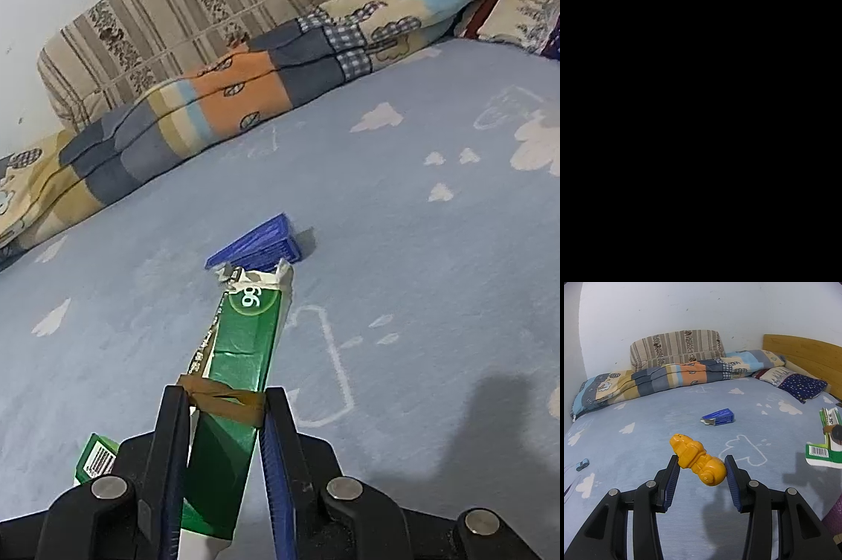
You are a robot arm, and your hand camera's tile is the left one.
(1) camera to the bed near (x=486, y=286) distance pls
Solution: About 13.2 in from the camera.
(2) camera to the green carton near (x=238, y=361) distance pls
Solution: About 4.5 in from the camera.
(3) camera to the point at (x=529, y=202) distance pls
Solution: About 15.0 in from the camera.
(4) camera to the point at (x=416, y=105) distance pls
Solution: About 25.2 in from the camera.
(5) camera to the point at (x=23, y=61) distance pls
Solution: About 40.9 in from the camera.
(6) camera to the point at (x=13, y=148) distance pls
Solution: About 46.7 in from the camera.
